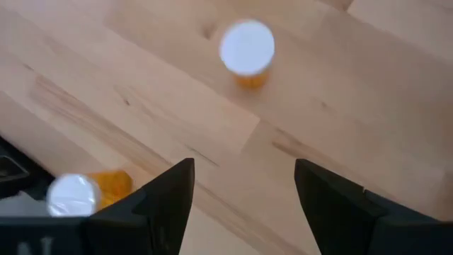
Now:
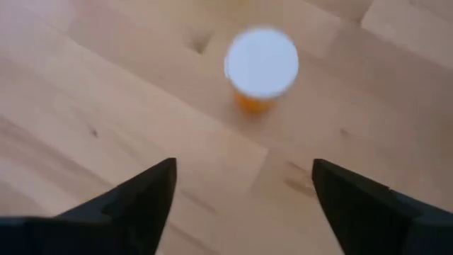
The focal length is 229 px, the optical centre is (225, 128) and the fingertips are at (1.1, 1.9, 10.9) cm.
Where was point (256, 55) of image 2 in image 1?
[243, 43]
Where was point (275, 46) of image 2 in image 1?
[257, 36]
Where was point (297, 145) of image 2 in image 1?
[284, 115]
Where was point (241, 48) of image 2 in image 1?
[233, 38]
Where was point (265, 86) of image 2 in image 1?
[249, 67]
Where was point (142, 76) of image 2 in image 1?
[164, 59]
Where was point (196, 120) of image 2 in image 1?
[204, 94]
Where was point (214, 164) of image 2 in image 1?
[217, 129]
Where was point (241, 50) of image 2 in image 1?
[233, 40]
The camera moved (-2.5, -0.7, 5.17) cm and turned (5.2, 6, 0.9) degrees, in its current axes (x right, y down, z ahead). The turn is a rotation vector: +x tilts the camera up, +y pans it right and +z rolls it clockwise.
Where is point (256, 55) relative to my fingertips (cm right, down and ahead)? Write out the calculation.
Match in image 1: (243, 43)
Lens distortion: small
With the camera's turn undone = (243, 43) rotated by (-5.2, -6, -0.9) degrees = (218, 66)
Parallax in x = 218 - 256 = -38 px
Pixels from centre = 218 - 225 = -7 px
Depth = (focal length * move right - pixels from centre * move ahead) / parallax = (229 * (-2.5) - (-7) * 5.17) / (-38) = (-572.5 - (-36.19)) / (-38) = -536.31 / (-38) = 14.1 cm
Right of the camera = (x - centre x) * depth / focal length = (256 - 225) * 14.1 / 229 = 1.9 cm
Down from the camera = (y - centre y) * depth / focal length = (55 - 128) * 14.1 / 229 = -4.5 cm
From the fingertips = (right, down, depth) - fingertips = (1.9, -4.5, 14.1) - (1.1, 1.9, 10.9) = (0.8, -6.4, 3.2) cm
If I closed now, would that point be between the fingertips? no
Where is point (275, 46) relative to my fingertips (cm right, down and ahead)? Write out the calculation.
Match in image 1: (257, 36)
Lens distortion: small
With the camera's turn undone = (257, 36) rotated by (-5.2, -6, -0.9) degrees = (231, 60)
Parallax in x = 231 - 275 = -44 px
Pixels from centre = 231 - 225 = 6 px
Depth = (focal length * move right - pixels from centre * move ahead) / parallax = (229 * (-2.5) - 6 * 5.17) / (-44) = (-572.5 - 31.02) / (-44) = -603.52 / (-44) = 13.7 cm
Right of the camera = (x - centre x) * depth / focal length = (275 - 225) * 13.7 / 229 = 3.0 cm
Down from the camera = (y - centre y) * depth / focal length = (46 - 128) * 13.7 / 229 = -4.9 cm
From the fingertips = (right, down, depth) - fingertips = (3.0, -4.9, 13.7) - (1.1, 1.9, 10.9) = (1.9, -6.8, 2.8) cm
If I closed now, would that point be between the fingertips? no
